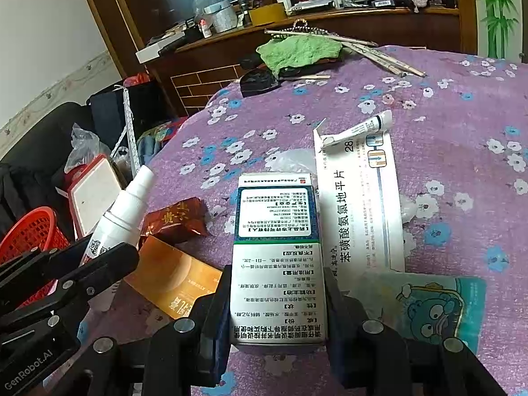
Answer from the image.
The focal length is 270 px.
what is distance of the flat carton at x=363, y=207 to the camera
(in cm)
16.1 cm
In the real world, how wide is the medicine box at x=276, y=261? (in cm)
3.4 cm
